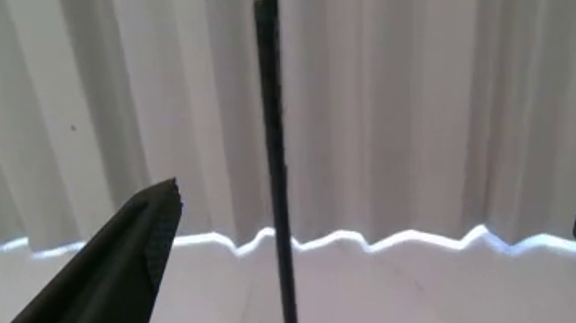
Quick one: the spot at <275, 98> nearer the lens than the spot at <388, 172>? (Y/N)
Y
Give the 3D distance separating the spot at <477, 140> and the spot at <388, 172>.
Around 22.7 cm.
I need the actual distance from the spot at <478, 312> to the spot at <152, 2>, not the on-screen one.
Straight line: 100.4 cm.
